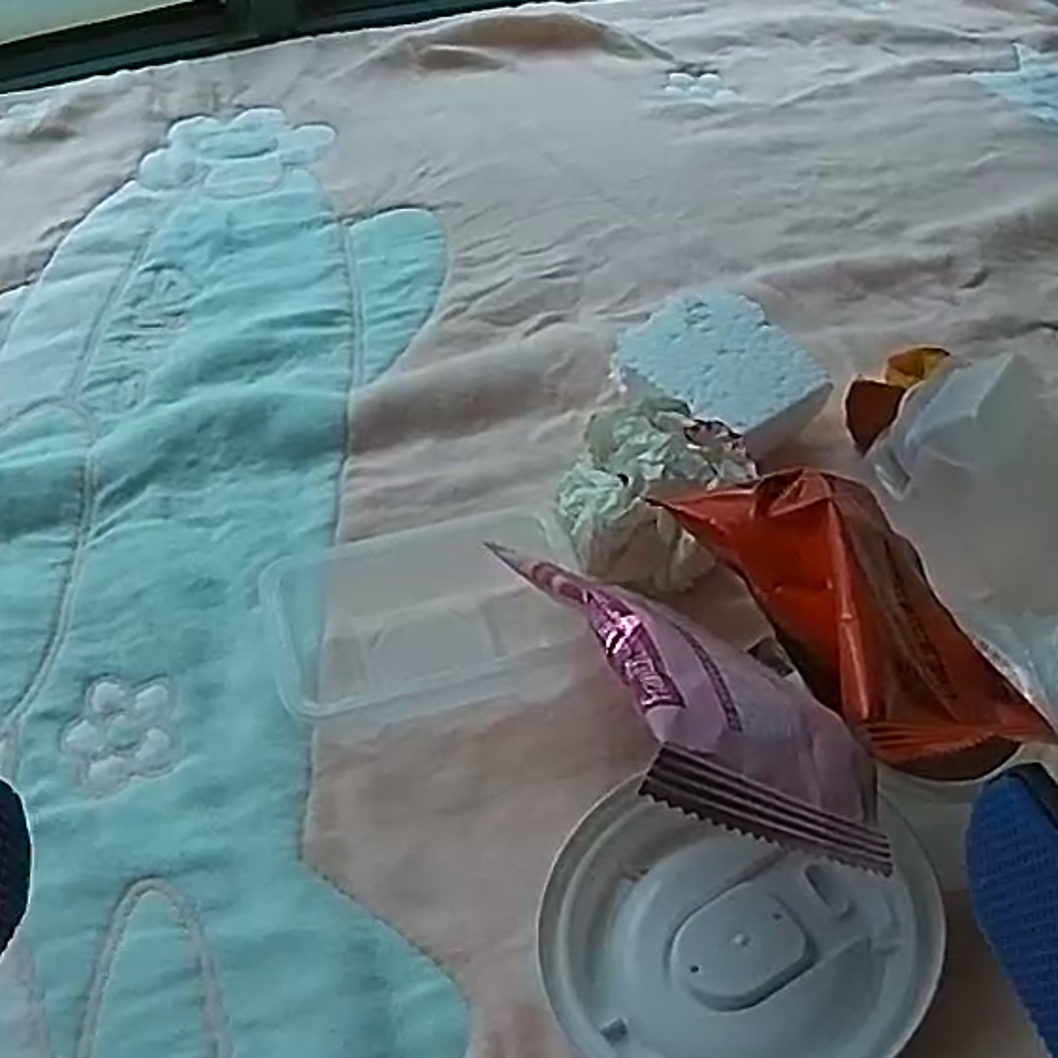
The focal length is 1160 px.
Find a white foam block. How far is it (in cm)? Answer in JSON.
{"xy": [703, 349], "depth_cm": 39.9}
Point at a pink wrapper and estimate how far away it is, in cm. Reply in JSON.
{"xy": [755, 755], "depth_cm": 20.4}
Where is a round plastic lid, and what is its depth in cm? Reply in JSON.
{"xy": [725, 977], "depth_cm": 24.8}
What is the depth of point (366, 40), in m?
0.662
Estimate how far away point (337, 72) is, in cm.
63.0
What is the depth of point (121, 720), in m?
0.319
